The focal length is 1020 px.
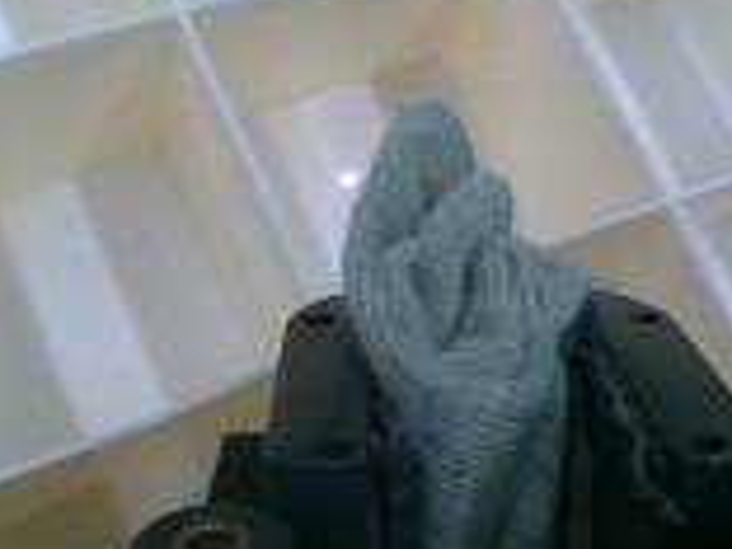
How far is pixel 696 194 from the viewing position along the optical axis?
6.85 inches

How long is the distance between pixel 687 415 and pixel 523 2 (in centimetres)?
12.8

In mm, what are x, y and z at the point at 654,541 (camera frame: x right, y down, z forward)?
(20, 19, 70)

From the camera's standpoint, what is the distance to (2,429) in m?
0.18

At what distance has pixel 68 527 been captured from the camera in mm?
179

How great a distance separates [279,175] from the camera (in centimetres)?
20.6

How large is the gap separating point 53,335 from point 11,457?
0.02m

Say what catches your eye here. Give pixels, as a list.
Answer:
- grey rolled cloth (457, 377)

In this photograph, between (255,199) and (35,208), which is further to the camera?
(35,208)

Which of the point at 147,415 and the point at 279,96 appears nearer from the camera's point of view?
the point at 147,415

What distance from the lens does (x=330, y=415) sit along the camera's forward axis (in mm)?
78

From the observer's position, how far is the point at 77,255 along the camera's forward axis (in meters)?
0.19

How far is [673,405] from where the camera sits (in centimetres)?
7.6

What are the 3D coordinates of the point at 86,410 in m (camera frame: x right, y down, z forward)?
(-0.051, 0.025, 0.185)

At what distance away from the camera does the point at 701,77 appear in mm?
236

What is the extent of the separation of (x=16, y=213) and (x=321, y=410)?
0.13 metres

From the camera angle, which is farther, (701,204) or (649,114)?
(649,114)
